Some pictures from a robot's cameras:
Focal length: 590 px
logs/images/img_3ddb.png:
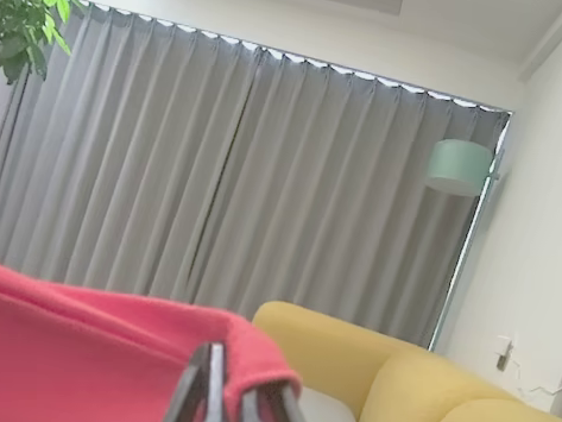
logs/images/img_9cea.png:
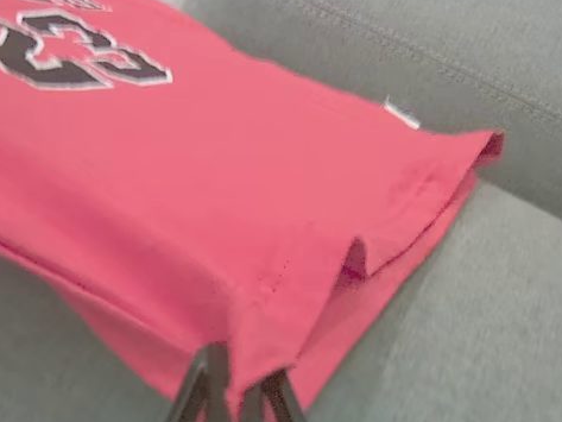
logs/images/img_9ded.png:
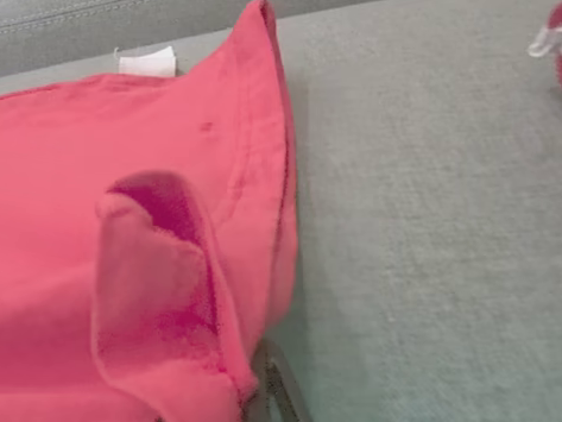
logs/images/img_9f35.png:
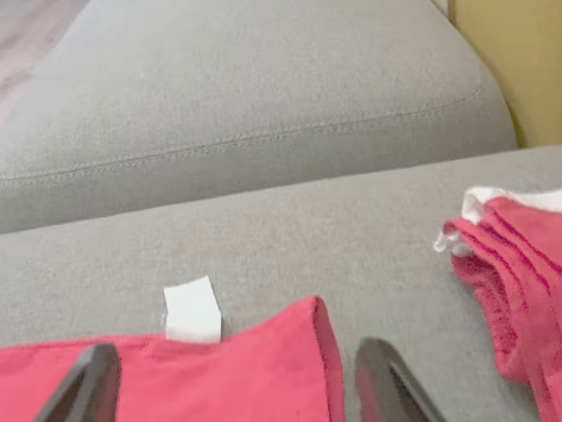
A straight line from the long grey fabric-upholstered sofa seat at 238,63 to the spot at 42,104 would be 0.22 m long.
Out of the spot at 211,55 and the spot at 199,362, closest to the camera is the spot at 199,362.
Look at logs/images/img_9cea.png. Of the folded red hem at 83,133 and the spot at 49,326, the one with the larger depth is the folded red hem at 83,133.
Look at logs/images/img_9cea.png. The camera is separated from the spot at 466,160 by 0.29 m.
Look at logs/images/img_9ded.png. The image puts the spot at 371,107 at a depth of 0.24 m.
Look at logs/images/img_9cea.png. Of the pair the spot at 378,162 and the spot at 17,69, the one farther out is the spot at 378,162.
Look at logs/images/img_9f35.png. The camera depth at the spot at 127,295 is 0.31 m.
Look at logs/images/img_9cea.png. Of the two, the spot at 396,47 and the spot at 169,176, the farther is the spot at 396,47.
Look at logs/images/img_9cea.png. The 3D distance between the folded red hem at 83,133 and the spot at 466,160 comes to 0.18 m.
